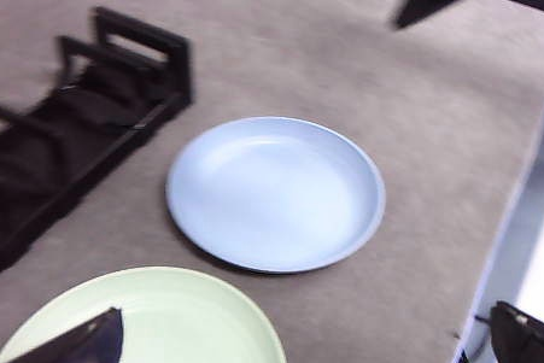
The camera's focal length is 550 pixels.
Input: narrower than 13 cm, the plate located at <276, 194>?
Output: No
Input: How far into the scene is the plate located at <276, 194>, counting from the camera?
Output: 53.5 cm
